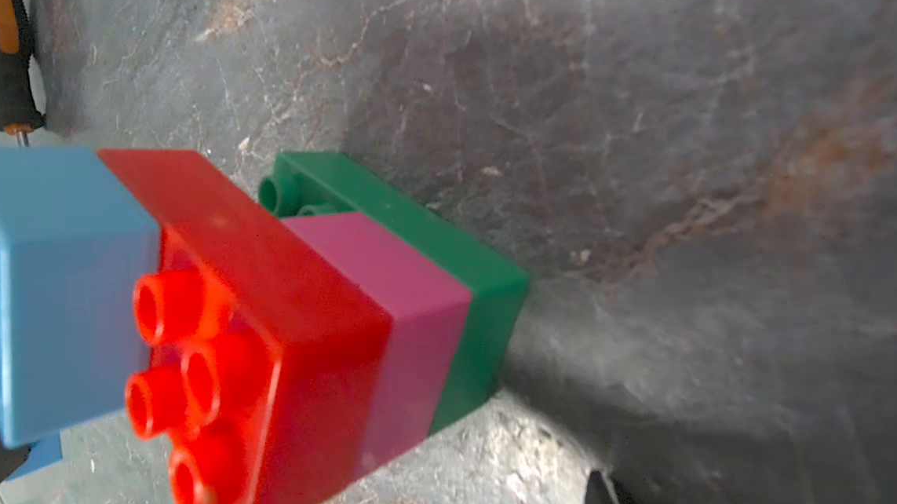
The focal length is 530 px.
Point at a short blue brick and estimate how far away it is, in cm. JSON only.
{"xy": [41, 235], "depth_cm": 6.9}
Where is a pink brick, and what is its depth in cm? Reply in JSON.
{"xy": [402, 281], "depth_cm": 8.7}
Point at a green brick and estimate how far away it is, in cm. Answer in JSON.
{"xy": [319, 183], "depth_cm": 11.6}
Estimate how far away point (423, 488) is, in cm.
13.0
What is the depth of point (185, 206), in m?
0.086
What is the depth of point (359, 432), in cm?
8.1
